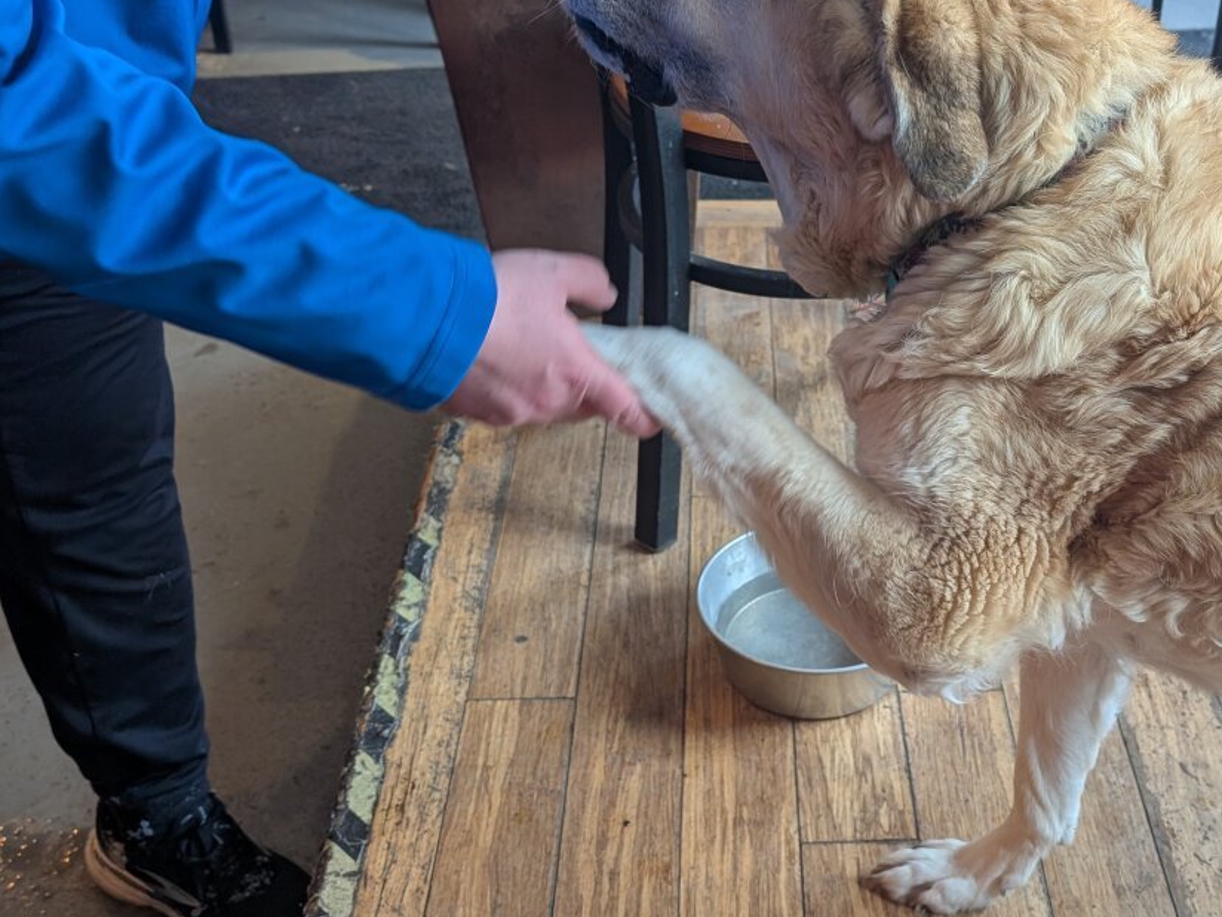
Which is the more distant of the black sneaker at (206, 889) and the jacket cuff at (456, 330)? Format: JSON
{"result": "black sneaker"}
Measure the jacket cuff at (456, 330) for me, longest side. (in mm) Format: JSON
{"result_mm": 112}
